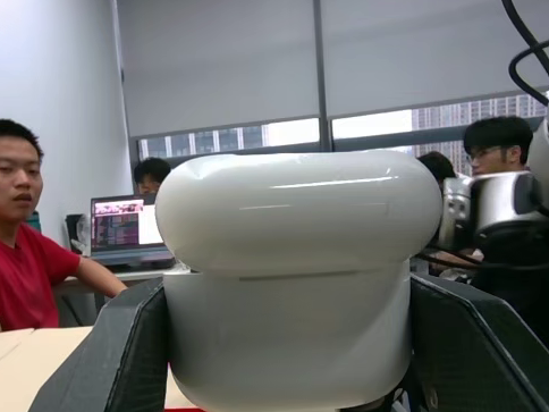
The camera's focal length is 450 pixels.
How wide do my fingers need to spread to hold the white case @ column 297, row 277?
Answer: Best guess: 5 cm.
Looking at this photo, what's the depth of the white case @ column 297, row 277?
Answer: It's roughly 9 cm from the lens.
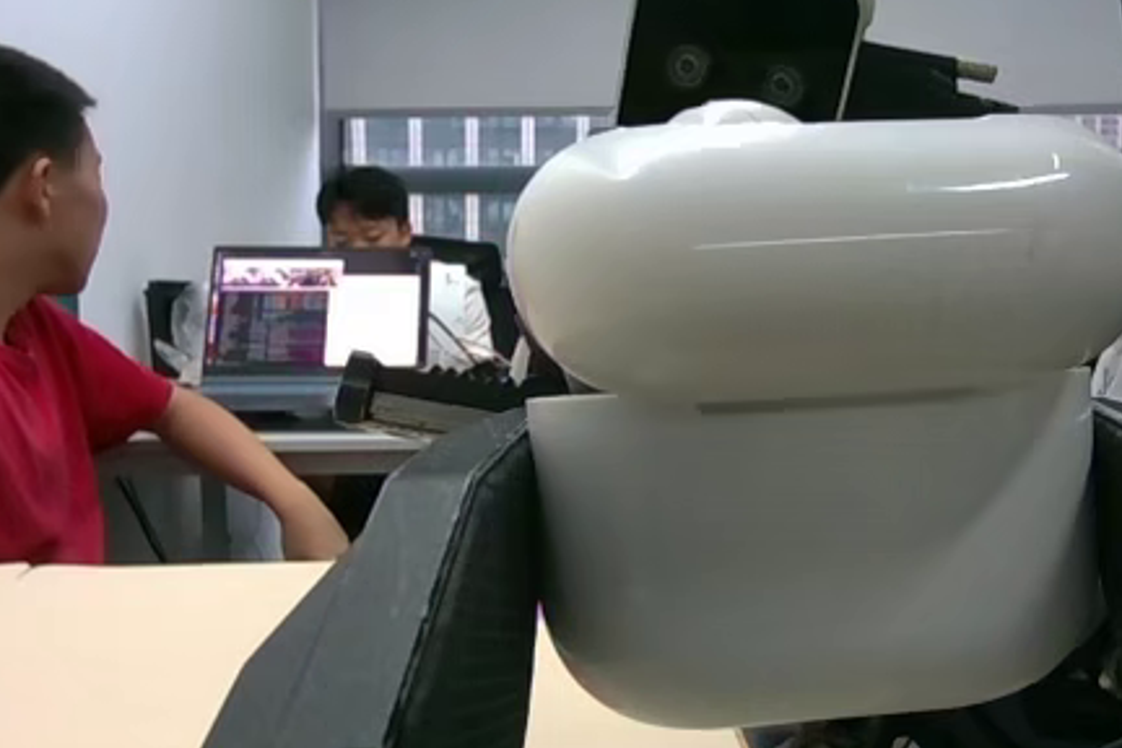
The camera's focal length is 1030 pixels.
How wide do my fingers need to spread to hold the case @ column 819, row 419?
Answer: Best guess: 5 cm.
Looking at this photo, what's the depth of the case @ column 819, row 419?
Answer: It's roughly 9 cm from the lens.
